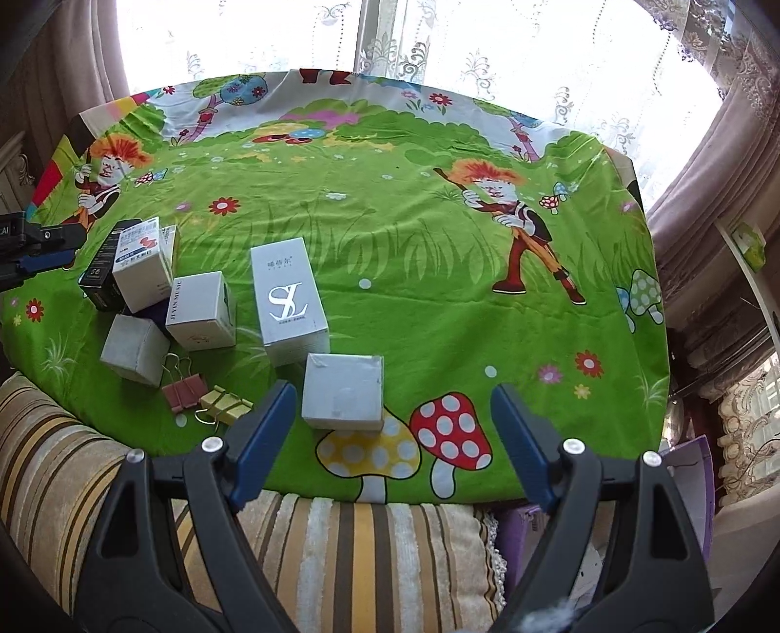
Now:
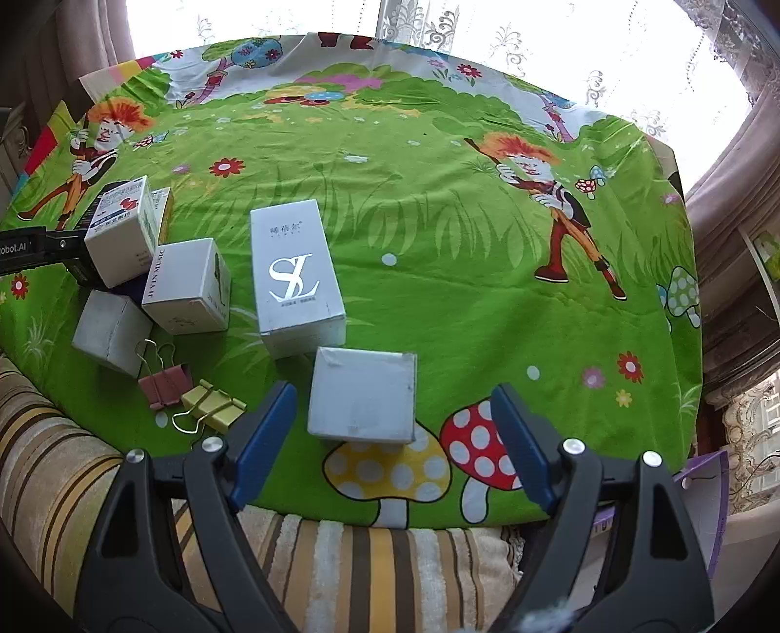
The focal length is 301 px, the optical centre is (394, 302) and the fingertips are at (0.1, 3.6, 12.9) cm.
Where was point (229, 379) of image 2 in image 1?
[238, 384]
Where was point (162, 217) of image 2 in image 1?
[172, 251]
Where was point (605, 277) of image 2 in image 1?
[563, 285]
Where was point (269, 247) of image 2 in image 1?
[267, 278]
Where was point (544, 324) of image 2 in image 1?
[502, 330]
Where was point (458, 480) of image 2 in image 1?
[427, 461]
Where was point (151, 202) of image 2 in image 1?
[163, 239]
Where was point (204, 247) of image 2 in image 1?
[215, 279]
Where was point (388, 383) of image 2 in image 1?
[361, 379]
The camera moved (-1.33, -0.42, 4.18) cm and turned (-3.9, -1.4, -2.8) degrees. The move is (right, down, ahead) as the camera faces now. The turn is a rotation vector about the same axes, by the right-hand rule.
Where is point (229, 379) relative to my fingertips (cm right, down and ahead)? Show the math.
Match in image 1: (238, 384)
Lens distortion: noticeable, but triangulation still works here
With the camera's turn undone = (238, 384) rotated by (3.9, 1.4, 2.8) degrees = (246, 354)
Parallax in y = 354 - 379 = -25 px
Pixels from centre = 354 - 302 = 52 px
Depth = (focal length * move down - pixels from centre * move ahead) / parallax = (301 * (-0.42) - 52 * 4.18) / (-25) = (-126.42 - 217.36) / (-25) = -343.78 / (-25) = 13.8 cm
Right of the camera ≈ -8.8 cm
Down from the camera ≈ 4.0 cm
Offset = (right, down, depth) - fingertips = (-8.8, 4.0, 13.8) - (0.1, 3.6, 12.9) = (-8.9, 0.4, 0.9) cm
Between the fingers? no
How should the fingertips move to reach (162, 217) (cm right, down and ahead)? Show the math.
Match in image 1: (172, 251)
Lens distortion: too large to triangulate
Depth by eye ≈ 17.5 cm
Right of the camera ≈ -18.2 cm
Down from the camera ≈ -6.7 cm
Offset = (right, down, depth) - fingertips = (-18.2, -6.7, 17.5) - (0.1, 3.6, 12.9) = (-18.3, -10.3, 4.6) cm
Between the fingers? no
